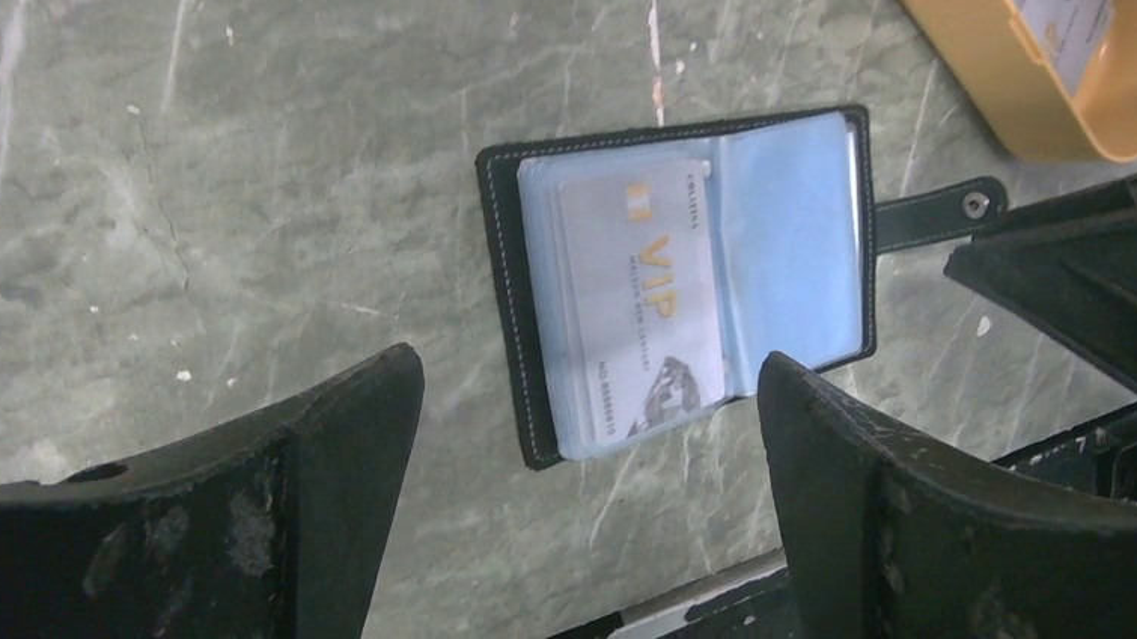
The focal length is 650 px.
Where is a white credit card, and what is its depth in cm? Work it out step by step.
Pixel: (636, 216)
Endpoints: (630, 174), (665, 423)
Span in pixels = √((665 - 630)² + (423 - 174)²) = 251 px
Physical span ≈ 8.4 cm
Distance = focal length × physical span / span in pixels = 650 × 8.4 / 251 = 21.8 cm
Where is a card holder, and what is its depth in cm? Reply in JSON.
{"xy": [741, 148], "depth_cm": 22.3}
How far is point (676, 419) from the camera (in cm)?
22.4
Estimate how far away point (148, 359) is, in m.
0.167
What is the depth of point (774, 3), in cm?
23.5
